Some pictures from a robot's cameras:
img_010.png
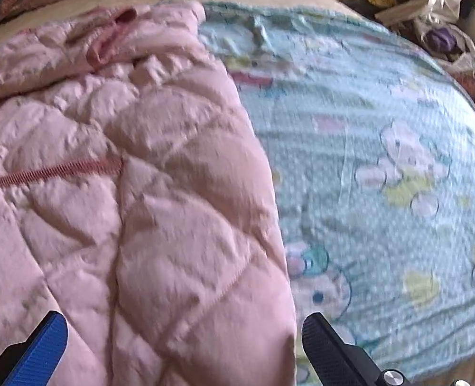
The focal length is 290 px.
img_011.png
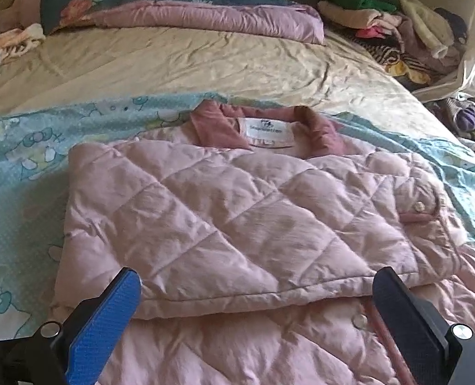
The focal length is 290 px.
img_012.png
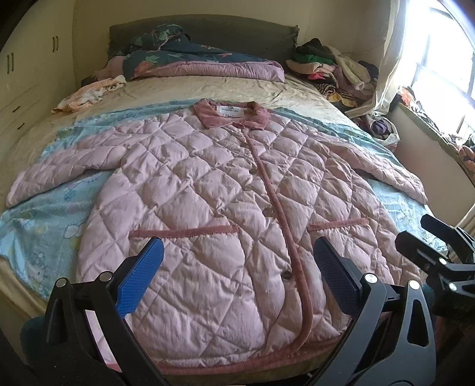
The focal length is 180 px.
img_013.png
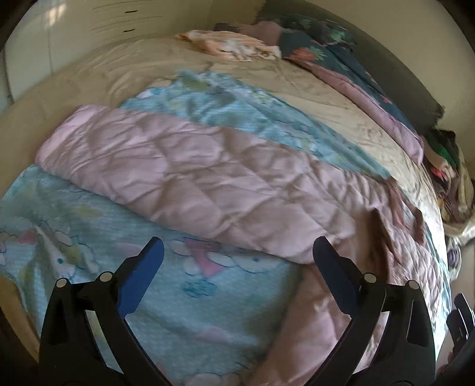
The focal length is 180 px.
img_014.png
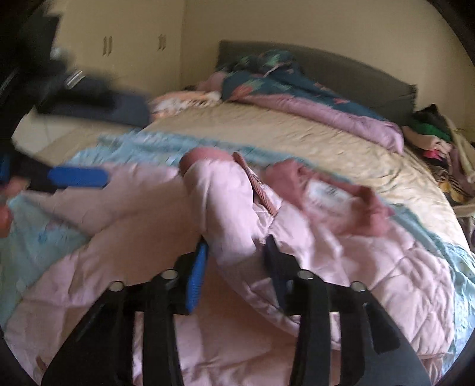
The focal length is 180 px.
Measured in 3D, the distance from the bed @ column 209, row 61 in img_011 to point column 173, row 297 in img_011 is 66 centimeters.
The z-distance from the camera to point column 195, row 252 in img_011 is 21 centimeters.
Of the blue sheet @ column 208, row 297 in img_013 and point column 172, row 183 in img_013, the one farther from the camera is point column 172, row 183 in img_013.
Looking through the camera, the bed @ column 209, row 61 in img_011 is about 69 centimeters away.
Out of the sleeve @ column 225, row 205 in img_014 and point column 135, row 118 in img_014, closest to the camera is point column 135, row 118 in img_014.
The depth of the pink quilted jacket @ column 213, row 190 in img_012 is 29 centimeters.
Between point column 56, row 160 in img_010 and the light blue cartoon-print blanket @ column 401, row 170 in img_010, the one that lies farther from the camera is the light blue cartoon-print blanket @ column 401, row 170 in img_010.
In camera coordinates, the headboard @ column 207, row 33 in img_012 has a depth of 137 centimeters.
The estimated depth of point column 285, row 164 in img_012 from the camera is 37 centimeters.
